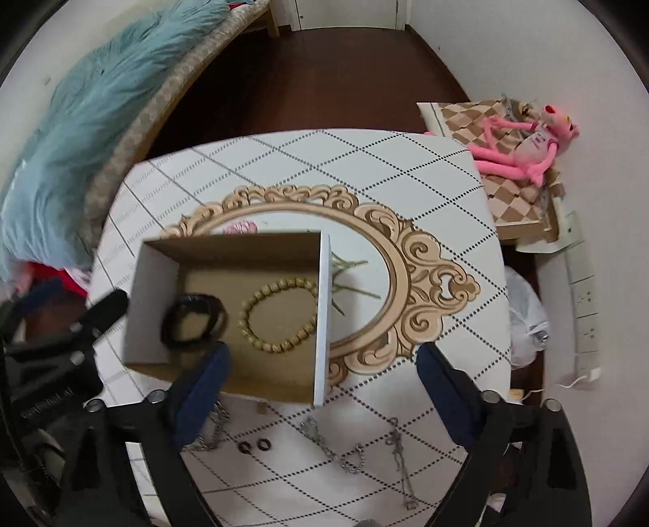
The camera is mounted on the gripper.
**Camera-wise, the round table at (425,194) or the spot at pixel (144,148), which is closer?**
The round table at (425,194).

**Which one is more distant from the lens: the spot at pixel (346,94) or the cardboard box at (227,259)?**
The spot at pixel (346,94).

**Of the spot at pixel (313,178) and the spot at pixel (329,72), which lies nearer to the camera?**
The spot at pixel (313,178).

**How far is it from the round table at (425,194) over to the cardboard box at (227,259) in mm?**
~221 millimetres.

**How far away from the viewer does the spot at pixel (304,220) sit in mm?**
~255 millimetres.

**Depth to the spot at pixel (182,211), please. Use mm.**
~277 millimetres.

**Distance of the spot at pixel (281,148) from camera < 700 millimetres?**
Yep.

